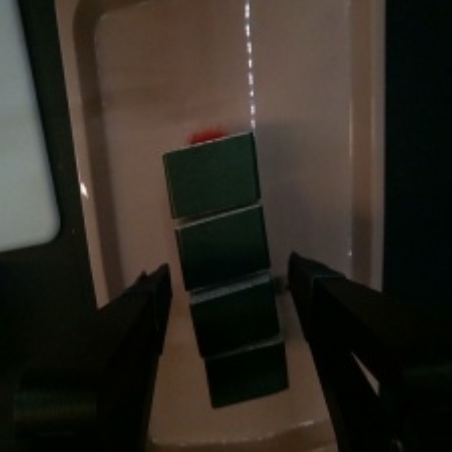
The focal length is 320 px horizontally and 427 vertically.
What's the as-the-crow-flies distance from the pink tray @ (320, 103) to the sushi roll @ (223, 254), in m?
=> 0.084 m
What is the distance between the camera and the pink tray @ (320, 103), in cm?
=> 17.0 cm
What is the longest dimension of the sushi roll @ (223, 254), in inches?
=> 1.5 in
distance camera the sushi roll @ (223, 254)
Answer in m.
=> 0.145 m
